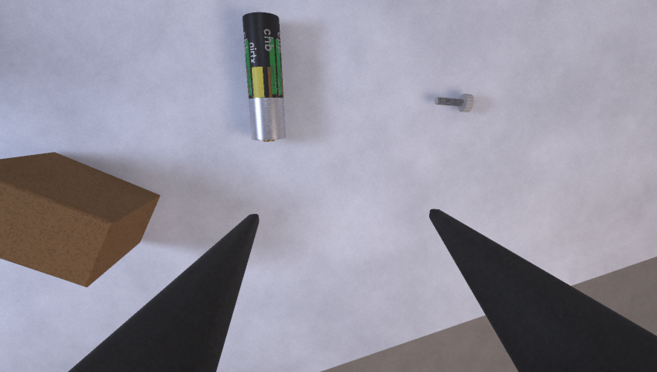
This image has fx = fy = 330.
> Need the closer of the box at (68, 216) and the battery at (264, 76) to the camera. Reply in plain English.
Looking at the box at (68, 216) and the battery at (264, 76), what sits nearer the lens is the box.
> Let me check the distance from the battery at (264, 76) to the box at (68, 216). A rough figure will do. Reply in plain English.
Between the battery at (264, 76) and the box at (68, 216), the distance is 12 centimeters.
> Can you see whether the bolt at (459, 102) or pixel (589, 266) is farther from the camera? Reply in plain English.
Of the bolt at (459, 102) and pixel (589, 266), the camera is farther from pixel (589, 266).
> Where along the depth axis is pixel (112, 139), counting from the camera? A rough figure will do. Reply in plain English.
The depth of pixel (112, 139) is 20 centimeters.
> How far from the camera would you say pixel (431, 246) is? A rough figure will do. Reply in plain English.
From the viewpoint of this photo, pixel (431, 246) is 25 centimeters away.
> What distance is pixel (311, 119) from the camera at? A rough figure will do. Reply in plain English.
From the lens, pixel (311, 119) is about 22 centimeters away.
